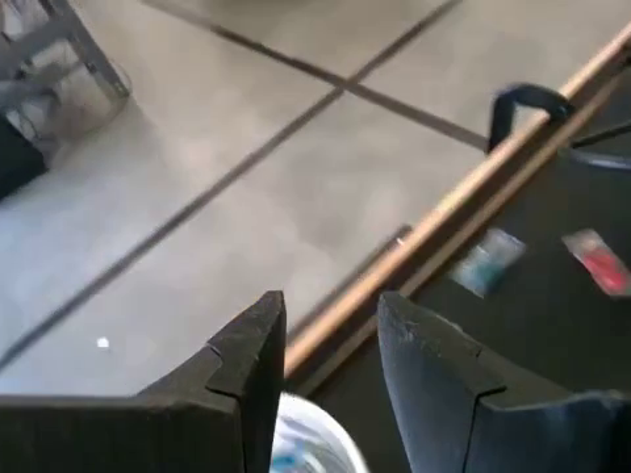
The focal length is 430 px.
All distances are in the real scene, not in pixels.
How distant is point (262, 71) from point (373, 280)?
7.502 ft

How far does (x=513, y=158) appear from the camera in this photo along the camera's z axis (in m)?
0.546

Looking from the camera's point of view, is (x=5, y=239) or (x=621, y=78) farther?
(x=5, y=239)

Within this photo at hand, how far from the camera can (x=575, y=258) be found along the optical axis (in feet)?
1.497

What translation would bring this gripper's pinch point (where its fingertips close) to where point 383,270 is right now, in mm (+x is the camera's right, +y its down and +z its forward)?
(71, 18, 380)

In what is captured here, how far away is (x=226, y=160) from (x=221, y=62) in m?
0.962

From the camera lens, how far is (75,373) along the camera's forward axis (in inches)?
60.00

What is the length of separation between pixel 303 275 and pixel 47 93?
234.1 centimetres

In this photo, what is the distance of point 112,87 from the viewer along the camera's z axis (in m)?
2.748

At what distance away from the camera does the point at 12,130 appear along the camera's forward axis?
2.229m

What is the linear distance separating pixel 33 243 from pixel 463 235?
2.201 m

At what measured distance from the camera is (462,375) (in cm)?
6.6

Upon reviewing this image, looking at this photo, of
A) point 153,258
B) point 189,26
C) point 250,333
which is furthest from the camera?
point 189,26

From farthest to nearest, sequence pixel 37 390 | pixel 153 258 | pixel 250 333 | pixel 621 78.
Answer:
pixel 153 258 → pixel 37 390 → pixel 621 78 → pixel 250 333

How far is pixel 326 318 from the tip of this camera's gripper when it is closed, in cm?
36.7

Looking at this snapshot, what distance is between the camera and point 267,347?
0.246ft

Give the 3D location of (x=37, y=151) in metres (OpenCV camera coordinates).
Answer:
(-1.609, -0.491, 2.381)

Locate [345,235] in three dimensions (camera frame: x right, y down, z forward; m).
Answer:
(0.111, -0.002, 1.627)

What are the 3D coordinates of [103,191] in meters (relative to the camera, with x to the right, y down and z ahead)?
(-1.110, -0.237, 2.174)

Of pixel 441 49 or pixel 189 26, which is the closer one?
pixel 441 49

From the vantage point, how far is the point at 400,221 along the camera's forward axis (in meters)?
1.608

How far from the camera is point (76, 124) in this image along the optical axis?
2.659 meters

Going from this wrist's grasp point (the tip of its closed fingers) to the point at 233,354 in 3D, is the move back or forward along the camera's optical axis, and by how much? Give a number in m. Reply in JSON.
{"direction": "back", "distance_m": 0.040}

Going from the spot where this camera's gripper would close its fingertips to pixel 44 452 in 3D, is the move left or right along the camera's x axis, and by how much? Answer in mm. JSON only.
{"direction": "left", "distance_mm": 28}

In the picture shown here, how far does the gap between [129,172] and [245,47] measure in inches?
44.96

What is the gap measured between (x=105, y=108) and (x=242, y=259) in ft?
5.697

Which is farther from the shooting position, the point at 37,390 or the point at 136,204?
the point at 136,204
